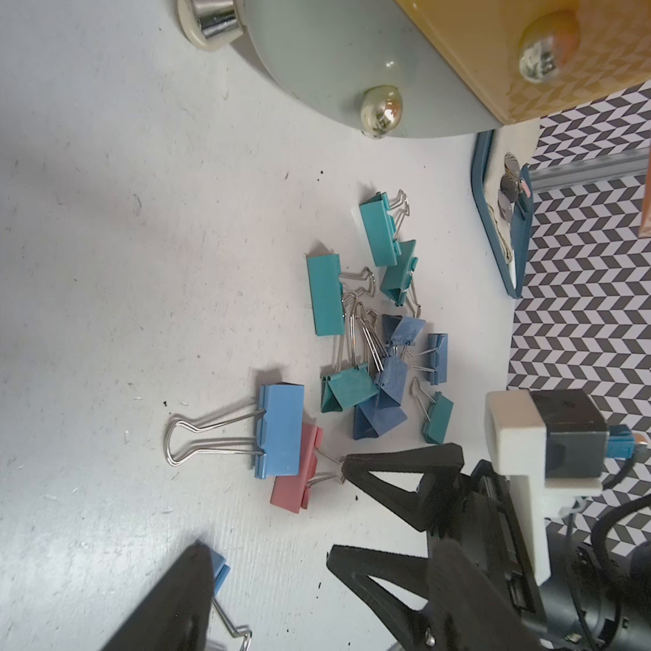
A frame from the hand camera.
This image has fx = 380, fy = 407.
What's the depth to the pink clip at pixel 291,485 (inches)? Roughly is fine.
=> Approximately 9 inches.
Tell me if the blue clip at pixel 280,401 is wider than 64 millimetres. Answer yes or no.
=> No.
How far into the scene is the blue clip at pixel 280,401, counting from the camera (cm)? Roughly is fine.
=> Approximately 22 centimetres.
